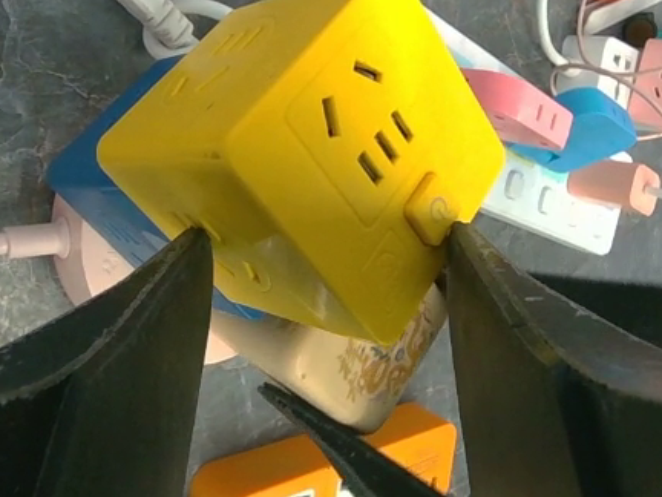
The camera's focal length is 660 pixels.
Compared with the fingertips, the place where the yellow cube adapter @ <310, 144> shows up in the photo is higher.
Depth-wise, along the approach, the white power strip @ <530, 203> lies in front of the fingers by 154 mm.
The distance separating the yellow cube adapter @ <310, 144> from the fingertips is 36 mm.
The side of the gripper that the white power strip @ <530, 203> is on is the right.
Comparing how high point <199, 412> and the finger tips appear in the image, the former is lower.
